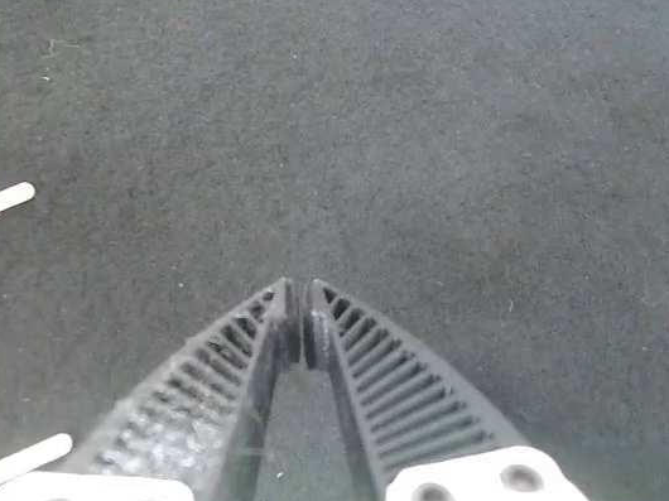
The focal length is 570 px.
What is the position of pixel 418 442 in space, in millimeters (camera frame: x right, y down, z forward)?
(13, 29, 88)

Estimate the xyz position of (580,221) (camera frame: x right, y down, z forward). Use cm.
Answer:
(7.6, -0.9, 17.4)

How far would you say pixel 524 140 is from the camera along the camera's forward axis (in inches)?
7.23

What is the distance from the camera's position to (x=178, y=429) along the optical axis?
0.296ft

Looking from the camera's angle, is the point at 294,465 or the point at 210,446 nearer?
the point at 210,446

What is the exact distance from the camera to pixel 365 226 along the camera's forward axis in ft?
0.58

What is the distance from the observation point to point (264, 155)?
0.19 meters

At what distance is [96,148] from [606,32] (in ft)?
0.59

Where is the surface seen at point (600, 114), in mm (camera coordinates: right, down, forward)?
(88, -45, 185)

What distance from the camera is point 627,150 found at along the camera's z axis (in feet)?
0.59

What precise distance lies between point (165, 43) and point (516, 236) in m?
0.14

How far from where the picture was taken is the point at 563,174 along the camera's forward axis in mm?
179

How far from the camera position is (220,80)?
0.20m

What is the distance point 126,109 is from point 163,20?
3.7 cm

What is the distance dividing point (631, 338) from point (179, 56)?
174 millimetres

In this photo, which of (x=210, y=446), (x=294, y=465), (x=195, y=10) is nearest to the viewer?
(x=210, y=446)

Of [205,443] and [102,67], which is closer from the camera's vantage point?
[205,443]

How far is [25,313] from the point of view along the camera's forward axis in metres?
0.18

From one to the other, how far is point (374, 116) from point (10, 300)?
0.418 feet

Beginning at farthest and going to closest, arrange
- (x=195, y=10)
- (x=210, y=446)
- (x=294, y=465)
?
1. (x=195, y=10)
2. (x=294, y=465)
3. (x=210, y=446)

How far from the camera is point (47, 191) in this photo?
19.1 centimetres

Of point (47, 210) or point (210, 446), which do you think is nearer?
point (210, 446)

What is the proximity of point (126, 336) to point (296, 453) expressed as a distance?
6.1 centimetres
